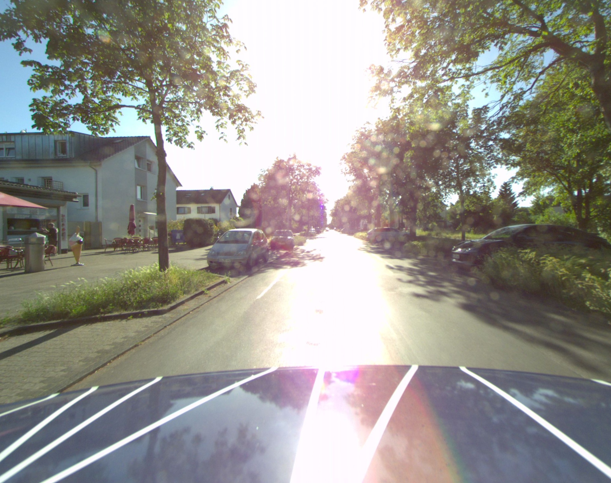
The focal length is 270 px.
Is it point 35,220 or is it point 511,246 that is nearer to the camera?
point 511,246

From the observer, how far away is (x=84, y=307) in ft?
17.6

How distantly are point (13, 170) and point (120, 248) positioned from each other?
32.4 feet

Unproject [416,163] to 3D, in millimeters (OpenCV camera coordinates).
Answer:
(5782, -4060, 13567)

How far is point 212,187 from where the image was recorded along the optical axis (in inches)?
2137

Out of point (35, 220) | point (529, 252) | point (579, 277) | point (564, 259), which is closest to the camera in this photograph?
point (579, 277)

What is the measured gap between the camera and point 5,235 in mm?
13326

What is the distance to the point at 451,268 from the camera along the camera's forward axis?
996 cm

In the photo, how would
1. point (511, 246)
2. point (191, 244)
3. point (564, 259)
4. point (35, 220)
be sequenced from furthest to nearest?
point (191, 244) → point (35, 220) → point (511, 246) → point (564, 259)

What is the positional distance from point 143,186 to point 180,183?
17.8 feet

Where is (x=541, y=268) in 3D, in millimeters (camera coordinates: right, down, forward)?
(5039, 562, 5516)

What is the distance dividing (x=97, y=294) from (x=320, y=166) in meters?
23.2

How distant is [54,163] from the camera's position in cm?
2061

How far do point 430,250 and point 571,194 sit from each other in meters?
11.8

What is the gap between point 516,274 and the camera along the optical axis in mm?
6325

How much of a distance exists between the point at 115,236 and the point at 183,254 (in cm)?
973

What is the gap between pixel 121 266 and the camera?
39.4ft

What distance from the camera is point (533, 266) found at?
5.64 m

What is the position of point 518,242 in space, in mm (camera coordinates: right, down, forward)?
(6827, 42, 8277)

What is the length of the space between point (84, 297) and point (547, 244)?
12.3m

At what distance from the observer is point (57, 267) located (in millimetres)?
11847

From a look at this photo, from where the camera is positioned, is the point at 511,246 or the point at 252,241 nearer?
the point at 511,246

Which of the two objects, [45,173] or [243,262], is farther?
[45,173]
